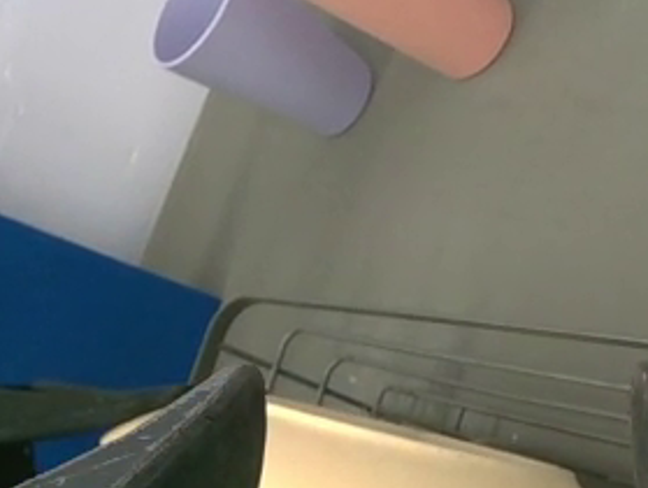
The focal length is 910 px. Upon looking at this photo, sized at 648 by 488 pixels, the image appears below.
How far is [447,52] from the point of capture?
0.533 m

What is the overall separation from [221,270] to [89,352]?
0.380 feet

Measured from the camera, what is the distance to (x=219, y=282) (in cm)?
68.8

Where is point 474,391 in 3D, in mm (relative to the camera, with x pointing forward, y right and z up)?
(461, 78, -76)

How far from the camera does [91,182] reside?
2.799ft

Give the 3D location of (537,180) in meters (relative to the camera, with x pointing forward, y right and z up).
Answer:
(0.482, 0.115, 0.035)

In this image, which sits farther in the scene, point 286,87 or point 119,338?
point 119,338

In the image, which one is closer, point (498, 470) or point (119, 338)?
point (498, 470)

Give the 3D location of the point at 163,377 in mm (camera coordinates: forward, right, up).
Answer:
(657, -109, -93)

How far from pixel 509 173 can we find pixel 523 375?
120 millimetres

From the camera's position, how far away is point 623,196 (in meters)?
0.433

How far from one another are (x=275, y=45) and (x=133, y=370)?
0.791 ft

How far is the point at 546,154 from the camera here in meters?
0.484

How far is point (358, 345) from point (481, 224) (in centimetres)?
10.6

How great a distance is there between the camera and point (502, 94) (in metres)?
0.529

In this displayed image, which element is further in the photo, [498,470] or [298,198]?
[298,198]

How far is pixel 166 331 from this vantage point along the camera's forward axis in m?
0.653

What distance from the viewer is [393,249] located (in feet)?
1.817

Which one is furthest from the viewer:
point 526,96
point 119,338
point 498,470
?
point 119,338

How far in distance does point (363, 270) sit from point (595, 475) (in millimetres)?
220

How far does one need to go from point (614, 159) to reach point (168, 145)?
53.2cm

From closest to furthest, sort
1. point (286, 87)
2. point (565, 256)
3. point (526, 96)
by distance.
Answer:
point (565, 256) → point (526, 96) → point (286, 87)

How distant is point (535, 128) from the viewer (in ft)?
1.632
